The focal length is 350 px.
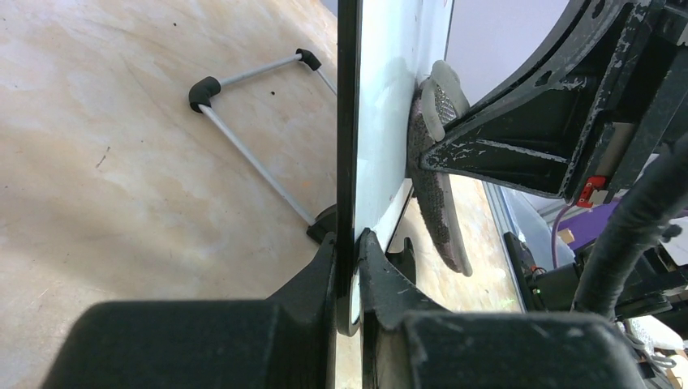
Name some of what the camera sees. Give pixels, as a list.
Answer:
- thin wire stand [248, 156]

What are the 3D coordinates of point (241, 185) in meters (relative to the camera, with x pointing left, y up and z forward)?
(0.059, 0.005, 0.192)

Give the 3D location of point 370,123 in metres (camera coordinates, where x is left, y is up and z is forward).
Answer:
(-0.007, 0.026, 0.127)

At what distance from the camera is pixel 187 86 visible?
19.8cm

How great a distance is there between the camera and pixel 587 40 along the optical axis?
0.149 meters

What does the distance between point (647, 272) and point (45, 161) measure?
48.6cm

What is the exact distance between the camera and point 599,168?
0.168 metres

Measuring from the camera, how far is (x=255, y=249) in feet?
0.586

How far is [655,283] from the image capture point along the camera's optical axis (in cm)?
34.9

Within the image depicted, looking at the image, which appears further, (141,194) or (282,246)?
(282,246)

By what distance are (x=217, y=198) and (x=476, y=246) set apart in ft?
1.064

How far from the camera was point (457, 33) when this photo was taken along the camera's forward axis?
523 millimetres

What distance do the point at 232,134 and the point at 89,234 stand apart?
0.093 m

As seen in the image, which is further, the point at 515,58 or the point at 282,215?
the point at 515,58

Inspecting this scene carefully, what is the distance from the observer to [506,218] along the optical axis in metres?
0.567

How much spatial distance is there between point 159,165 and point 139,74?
0.055m

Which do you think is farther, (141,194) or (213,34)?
(213,34)

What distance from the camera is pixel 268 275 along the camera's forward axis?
17.6cm
